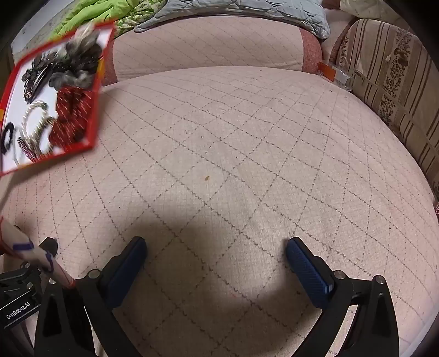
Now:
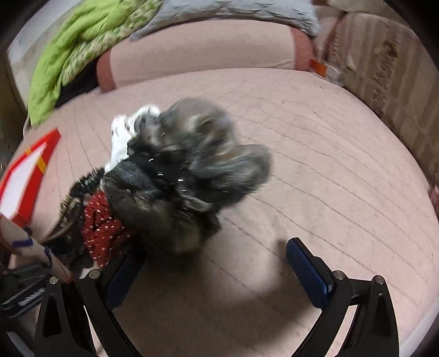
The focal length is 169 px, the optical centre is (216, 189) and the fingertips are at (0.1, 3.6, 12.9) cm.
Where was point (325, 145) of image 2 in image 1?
[338, 150]
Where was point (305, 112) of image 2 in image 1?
[317, 115]
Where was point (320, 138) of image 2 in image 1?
[333, 142]
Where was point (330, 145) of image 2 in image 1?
[342, 150]
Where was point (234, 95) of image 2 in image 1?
[243, 93]
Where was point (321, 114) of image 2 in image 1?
[332, 118]
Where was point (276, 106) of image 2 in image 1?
[288, 107]
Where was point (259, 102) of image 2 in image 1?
[269, 101]
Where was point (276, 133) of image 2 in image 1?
[290, 135]
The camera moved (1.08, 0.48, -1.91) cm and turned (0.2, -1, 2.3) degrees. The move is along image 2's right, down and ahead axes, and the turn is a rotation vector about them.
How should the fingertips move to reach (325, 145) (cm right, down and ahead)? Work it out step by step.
Same point in image 1: (338, 150)
Lens distortion: too large to triangulate
Estimated depth ≈ 17.8 cm
Right of the camera ≈ 13.9 cm
Down from the camera ≈ -5.7 cm
From the fingertips = (right, down, depth) − fingertips = (13.9, -5.7, 17.8) − (0.1, 3.6, 12.9) = (13.8, -9.3, 4.9) cm
Would closing now pinch that exact spot? no
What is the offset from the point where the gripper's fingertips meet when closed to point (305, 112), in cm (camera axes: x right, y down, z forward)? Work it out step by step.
Same point in image 1: (317, 115)
Lens distortion: too large to triangulate
Estimated depth ≈ 22.6 cm
Right of the camera ≈ 14.4 cm
Down from the camera ≈ -12.5 cm
From the fingertips = (right, down, depth) − fingertips = (14.4, -12.5, 22.6) − (0.1, 3.6, 12.9) = (14.3, -16.1, 9.7) cm
Would closing now pinch that exact spot? no
